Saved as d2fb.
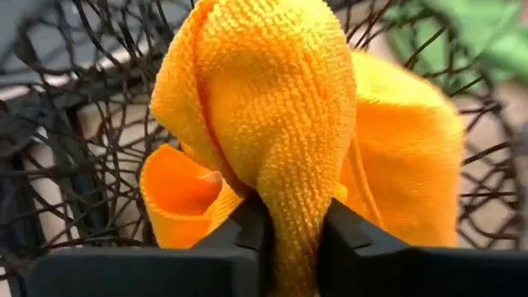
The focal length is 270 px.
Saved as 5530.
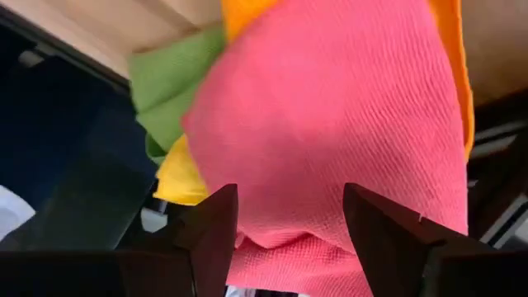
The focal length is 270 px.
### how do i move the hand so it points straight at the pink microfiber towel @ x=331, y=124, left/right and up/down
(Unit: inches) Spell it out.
Right: one inch; up: one inch.

